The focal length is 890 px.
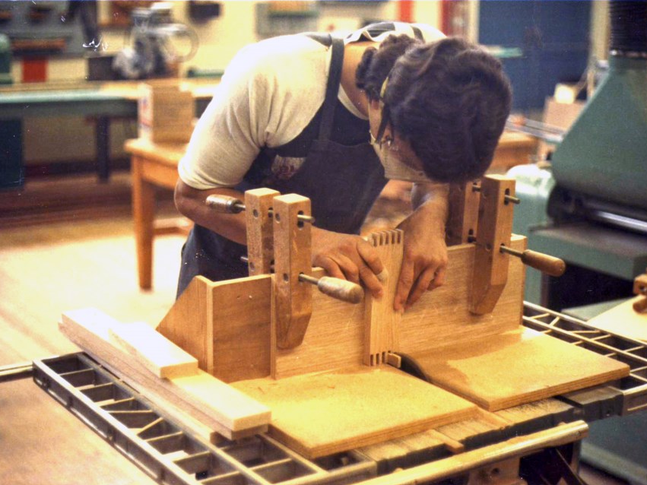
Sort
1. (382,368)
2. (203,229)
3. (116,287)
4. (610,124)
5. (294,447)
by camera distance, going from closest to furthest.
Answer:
(294,447), (382,368), (203,229), (610,124), (116,287)

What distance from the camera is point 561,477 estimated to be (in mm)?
1367

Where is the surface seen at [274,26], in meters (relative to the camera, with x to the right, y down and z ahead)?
(-0.40, -1.73, 7.12)

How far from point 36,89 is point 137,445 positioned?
4447mm

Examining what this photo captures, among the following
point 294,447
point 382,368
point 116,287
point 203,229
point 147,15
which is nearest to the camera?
point 294,447

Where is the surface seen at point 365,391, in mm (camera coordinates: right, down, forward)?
(62, 220, 1318)

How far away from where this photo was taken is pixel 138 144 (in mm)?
3793

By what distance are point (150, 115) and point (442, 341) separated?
2551mm

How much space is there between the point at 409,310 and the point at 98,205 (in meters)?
4.57

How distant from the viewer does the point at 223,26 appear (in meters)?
6.92

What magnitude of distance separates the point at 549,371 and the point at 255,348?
0.47 meters

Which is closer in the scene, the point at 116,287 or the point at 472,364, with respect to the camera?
the point at 472,364

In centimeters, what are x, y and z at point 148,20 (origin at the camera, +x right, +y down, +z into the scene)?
(-109, -139, 557)

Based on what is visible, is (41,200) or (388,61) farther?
(41,200)

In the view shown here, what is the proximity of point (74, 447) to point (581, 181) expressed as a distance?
168 cm

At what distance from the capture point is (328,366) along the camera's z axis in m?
1.39

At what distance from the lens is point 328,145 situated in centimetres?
169

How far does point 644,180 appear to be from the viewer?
224 cm

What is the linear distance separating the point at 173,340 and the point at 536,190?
150 centimetres

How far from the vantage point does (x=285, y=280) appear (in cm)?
128

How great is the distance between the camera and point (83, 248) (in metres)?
4.82

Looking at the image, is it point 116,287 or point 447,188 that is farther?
point 116,287

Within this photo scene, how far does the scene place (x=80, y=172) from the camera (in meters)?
6.52
